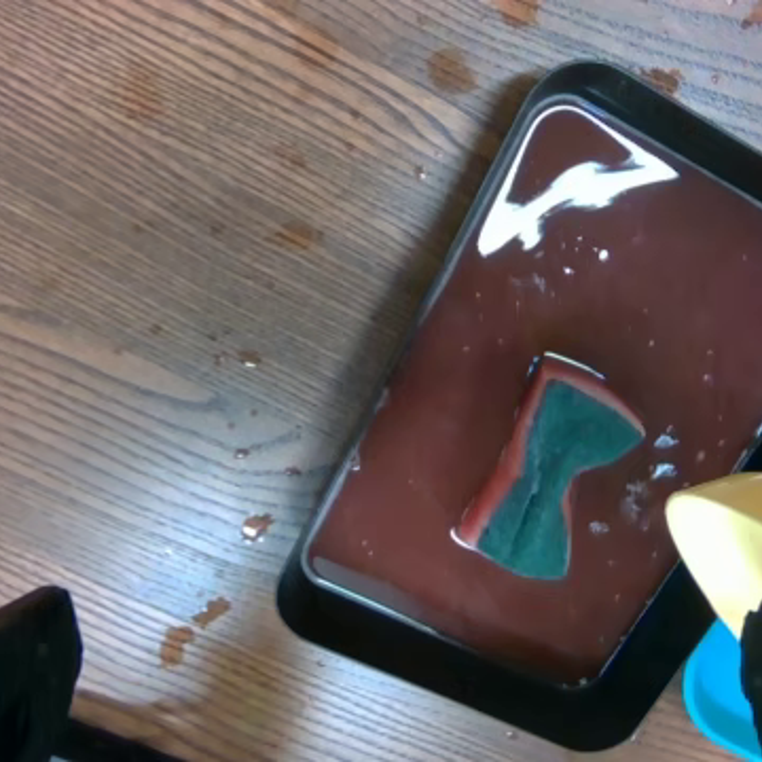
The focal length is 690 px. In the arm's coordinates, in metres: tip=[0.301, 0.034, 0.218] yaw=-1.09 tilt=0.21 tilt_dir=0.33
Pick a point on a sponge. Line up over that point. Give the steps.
Sponge: pixel (576, 430)
Going straight down, the gripper lands at: (397, 333)
Gap right in the picture ≈ 0.080 m
Gap up in the picture ≈ -0.039 m
Picture right, in the arm's axes = (cos(yaw), sin(yaw)) = (cos(-1.09), sin(-1.09)) = (0.462, -0.887)
Picture up, in the arm's axes = (-sin(yaw), cos(yaw)) = (0.887, 0.462)
Move = gap right × picture right + gap up × picture up = 0.080 × (0.462, -0.887) + (-0.039) × (0.887, 0.462) = (0.002, -0.089) m
Target = tip + move = (0.301, 0.034) + (0.002, -0.089) = (0.303, -0.055) m
Length of the move = √(0.002² + (-0.089)²) = 0.089 m
Lined up before the move (within 0.02 m)? 0.089 ≥ 0.02, so no
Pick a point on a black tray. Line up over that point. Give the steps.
Black tray: pixel (587, 718)
Going straight down, the gripper lands at: (397, 333)
Gap right in the picture ≈ 0.097 m
Gap up in the picture ≈ -0.196 m
Picture right, in the arm's axes = (cos(yaw), sin(yaw)) = (cos(-1.09), sin(-1.09)) = (0.462, -0.887)
Picture up, in the arm's axes = (-sin(yaw), cos(yaw)) = (0.887, 0.462)
Move = gap right × picture right + gap up × picture up = 0.097 × (0.462, -0.887) + (-0.196) × (0.887, 0.462) = (-0.129, -0.177) m
Target = tip + move = (0.301, 0.034) + (-0.129, -0.177) = (0.172, -0.143) m
Length of the move = √((-0.129)² + (-0.177)²) = 0.219 m
Lined up before the move (within 0.02 m)? 0.219 ≥ 0.02, so no
